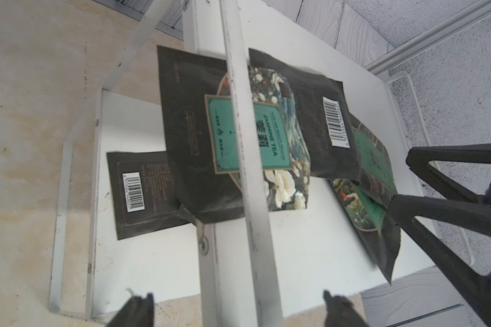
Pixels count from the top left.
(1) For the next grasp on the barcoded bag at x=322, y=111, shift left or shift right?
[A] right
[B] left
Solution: A
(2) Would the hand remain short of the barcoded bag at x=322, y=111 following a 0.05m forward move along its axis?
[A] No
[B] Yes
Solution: B
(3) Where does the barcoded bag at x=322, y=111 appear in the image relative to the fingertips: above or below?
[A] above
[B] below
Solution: A
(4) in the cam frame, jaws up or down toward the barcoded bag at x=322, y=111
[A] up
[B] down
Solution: A
